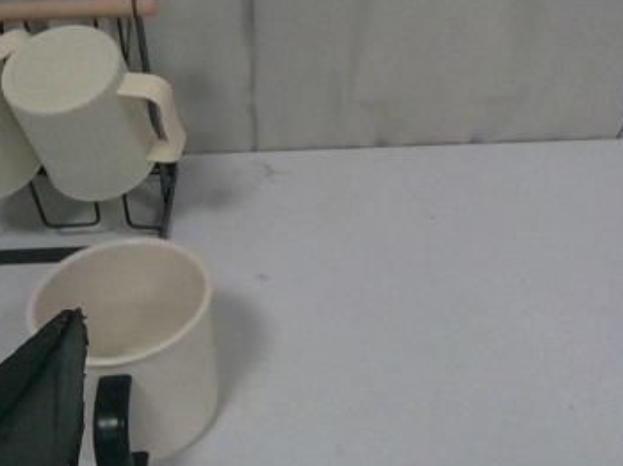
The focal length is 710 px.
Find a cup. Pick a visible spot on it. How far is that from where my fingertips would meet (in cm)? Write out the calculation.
Where the fingertips would meet: pixel (344, 313), depth ≈ 10.0 cm
Cup: pixel (139, 289), depth ≈ 40.8 cm
Ahead = object depth − fingertip depth = 40.8 − 10.0 = 30.8 cm
Right of the fingertips ≈ -9.4 cm
Down from the fingertips ≈ 5.5 cm
Total distance = √(ahead² + right² + down²) = √(30.8² + (-9.4)² + 5.5²) = 32.7 cm
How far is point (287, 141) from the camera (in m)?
0.64
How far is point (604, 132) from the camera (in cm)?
65.3
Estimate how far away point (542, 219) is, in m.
0.56
